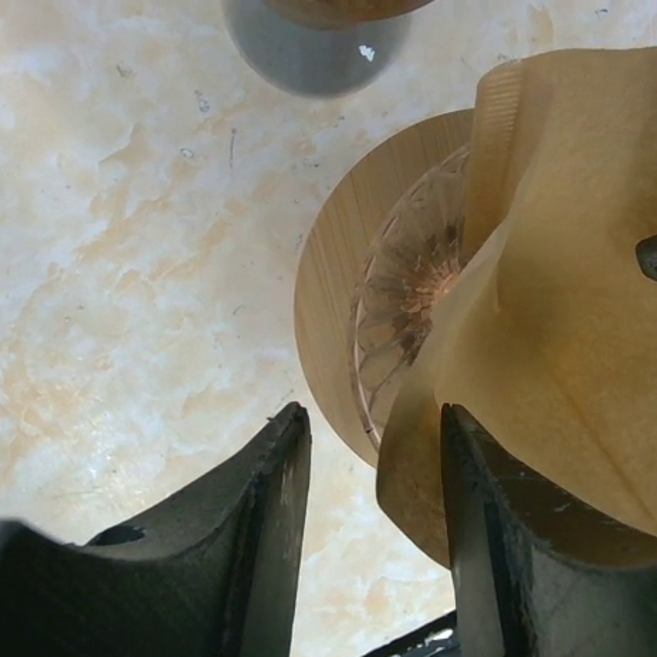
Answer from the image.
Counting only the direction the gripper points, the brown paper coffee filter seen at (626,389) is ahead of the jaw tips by 1.2 cm.
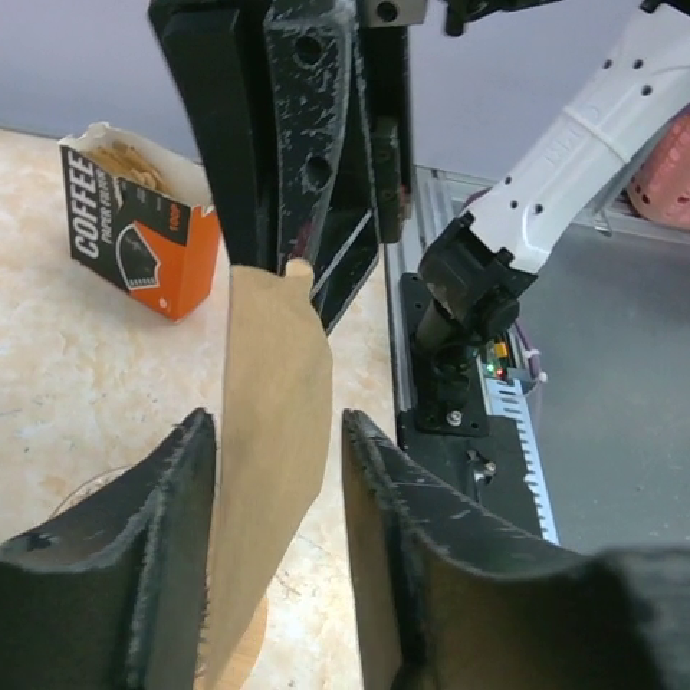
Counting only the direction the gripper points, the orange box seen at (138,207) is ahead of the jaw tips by 34.3 cm.
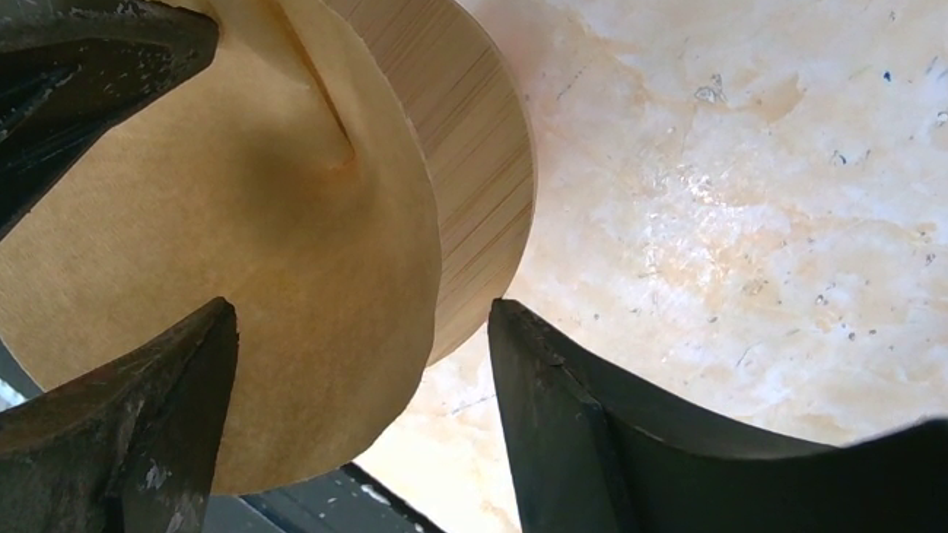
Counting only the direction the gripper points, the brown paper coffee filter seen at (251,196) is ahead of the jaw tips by 3.0 cm.
